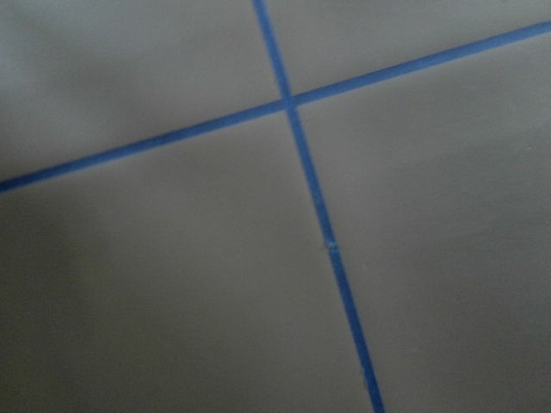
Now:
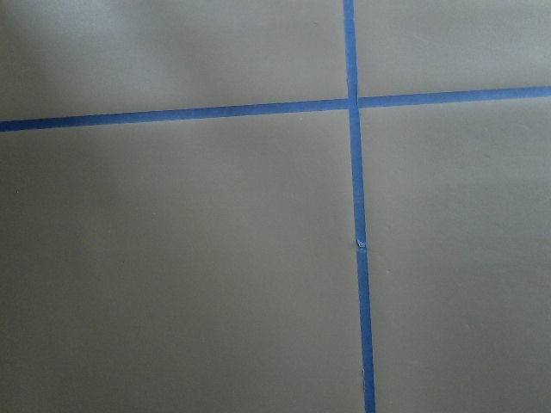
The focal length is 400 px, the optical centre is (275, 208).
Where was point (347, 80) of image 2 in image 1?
[277, 80]
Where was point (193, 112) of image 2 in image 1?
[126, 149]
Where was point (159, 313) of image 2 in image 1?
[144, 362]
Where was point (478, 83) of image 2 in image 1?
[411, 52]
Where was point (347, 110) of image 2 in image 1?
[284, 111]
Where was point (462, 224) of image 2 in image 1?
[427, 201]
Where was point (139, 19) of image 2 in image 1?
[46, 65]
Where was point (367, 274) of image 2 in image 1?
[343, 273]
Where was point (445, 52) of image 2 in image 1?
[371, 28]
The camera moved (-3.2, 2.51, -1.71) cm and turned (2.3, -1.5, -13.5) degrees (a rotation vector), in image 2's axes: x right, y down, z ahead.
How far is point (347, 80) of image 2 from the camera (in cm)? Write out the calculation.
In image 1: (277, 80)
Lens distortion: small
With the camera's turn undone = (277, 80) rotated by (-2.3, 1.5, 13.5) degrees = (315, 102)
Parallax in x = 315 − 347 = -32 px
Pixels from centre = 315 − 275 = 40 px
Depth = (focal length × move right − pixels from centre × move ahead) ÷ parallax = (400 × (-3.2) − 40 × (-1.71)) ÷ (-32) = (-1280 − (-68.4)) ÷ (-32) = -1211.6 ÷ (-32) = 37.9 cm
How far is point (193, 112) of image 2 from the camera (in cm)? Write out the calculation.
In image 1: (126, 149)
Lens distortion: small
With the camera's turn undone = (126, 149) rotated by (-2.3, 1.5, 13.5) degrees = (154, 134)
Parallax in x = 154 − 193 = -39 px
Pixels from centre = 154 − 275 = -121 px
Depth = (focal length × move right − pixels from centre × move ahead) ÷ parallax = (400 × (-3.2) − (-121) × (-1.71)) ÷ (-39) = (-1280 − 206.91) ÷ (-39) = -1486.91 ÷ (-39) = 38.1 cm
